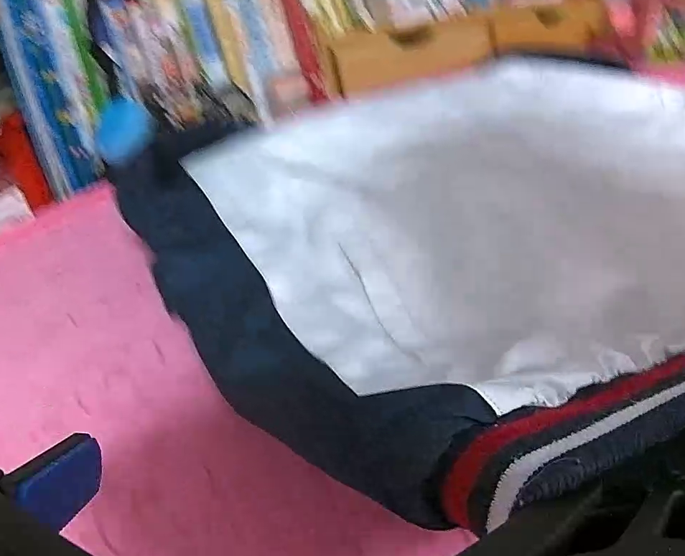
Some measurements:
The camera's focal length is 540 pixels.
1. Taking the spot at pixel (163, 473) as the reference, how far behind it is the spot at pixel (103, 271) in depth (cm)?
approx. 17.9 cm
2. The spot at pixel (51, 36) — depth (cm)?
approx. 47.8 cm
3. What's the depth of the spot at pixel (69, 385) in this frame (cm)?
approx. 29.3 cm
